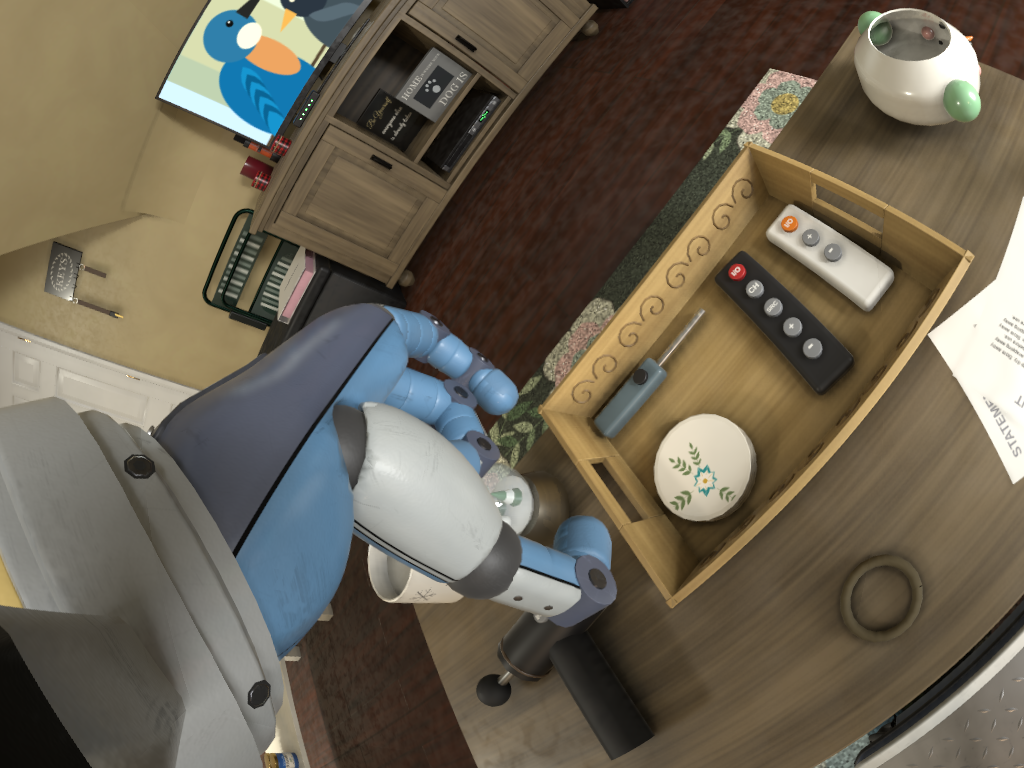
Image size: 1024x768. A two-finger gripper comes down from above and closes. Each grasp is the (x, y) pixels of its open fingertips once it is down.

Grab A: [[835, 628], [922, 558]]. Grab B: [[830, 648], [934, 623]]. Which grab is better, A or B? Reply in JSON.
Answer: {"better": "A", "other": "slips"}

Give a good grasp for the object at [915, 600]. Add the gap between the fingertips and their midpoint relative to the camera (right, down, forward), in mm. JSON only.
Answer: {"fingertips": [[829, 602], [933, 584]], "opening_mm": 87, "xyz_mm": [276, 157, 254]}

